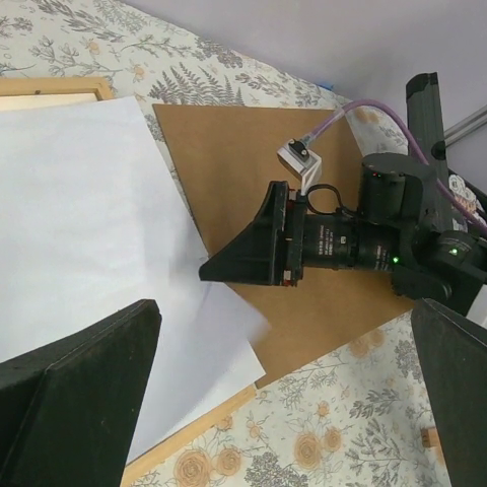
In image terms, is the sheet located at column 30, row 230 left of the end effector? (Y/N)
Y
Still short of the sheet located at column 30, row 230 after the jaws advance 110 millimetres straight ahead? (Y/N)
Y
